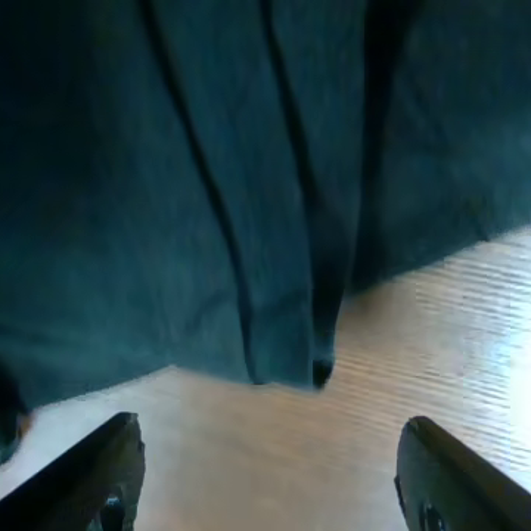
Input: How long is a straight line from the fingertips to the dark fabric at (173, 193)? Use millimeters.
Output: 57 millimeters
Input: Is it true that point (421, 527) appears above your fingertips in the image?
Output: no
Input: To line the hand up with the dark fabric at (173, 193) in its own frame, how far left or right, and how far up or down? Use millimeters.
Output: left 22 millimeters, up 40 millimeters
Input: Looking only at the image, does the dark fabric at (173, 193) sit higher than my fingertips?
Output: yes
